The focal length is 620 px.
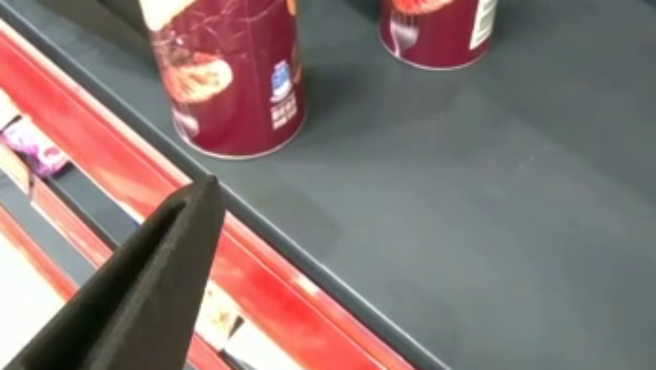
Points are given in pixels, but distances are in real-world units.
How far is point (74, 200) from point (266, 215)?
1.992 ft

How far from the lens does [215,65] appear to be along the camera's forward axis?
0.850 ft

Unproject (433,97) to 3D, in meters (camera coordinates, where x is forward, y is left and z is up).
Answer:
(0.327, -0.056, 0.046)

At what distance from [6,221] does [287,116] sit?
3.954 feet

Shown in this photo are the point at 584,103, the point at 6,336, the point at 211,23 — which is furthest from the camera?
the point at 6,336

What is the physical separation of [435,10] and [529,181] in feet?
0.315

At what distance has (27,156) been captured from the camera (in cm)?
86.1

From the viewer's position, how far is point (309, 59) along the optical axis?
1.147 ft

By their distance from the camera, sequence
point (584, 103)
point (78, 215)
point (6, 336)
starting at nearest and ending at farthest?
1. point (584, 103)
2. point (78, 215)
3. point (6, 336)

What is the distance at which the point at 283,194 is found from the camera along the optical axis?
0.290m

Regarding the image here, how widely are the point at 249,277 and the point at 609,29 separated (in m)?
0.258

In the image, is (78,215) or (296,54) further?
(78,215)

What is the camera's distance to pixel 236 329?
2.290 ft

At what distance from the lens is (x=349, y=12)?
0.375 m

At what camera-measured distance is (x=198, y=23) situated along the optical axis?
0.243m

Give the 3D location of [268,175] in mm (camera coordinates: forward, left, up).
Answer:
(297, 27, 4)

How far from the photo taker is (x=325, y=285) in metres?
0.261

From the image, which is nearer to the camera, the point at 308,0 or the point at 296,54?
the point at 296,54

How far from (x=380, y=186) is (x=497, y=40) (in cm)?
12.9

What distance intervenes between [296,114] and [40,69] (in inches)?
5.72

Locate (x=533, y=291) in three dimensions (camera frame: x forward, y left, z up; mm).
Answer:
(253, -87, -45)

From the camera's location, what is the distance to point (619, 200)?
0.283 m

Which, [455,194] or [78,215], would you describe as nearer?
[455,194]
